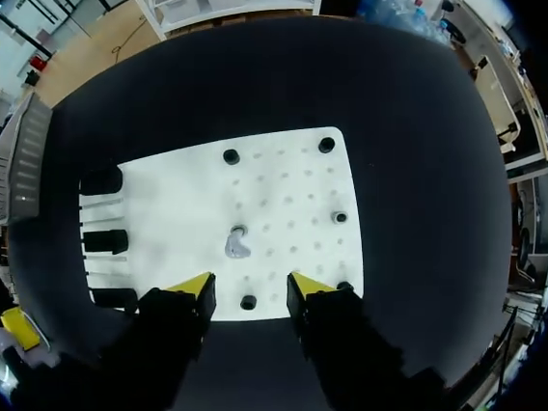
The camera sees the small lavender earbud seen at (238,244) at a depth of 13cm.
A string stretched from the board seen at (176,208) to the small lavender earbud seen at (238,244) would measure 7cm.
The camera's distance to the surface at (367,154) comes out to 17cm.
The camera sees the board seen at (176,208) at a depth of 16cm.
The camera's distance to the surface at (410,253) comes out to 17cm.
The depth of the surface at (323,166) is 17cm.
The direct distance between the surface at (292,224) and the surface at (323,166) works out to 5cm.
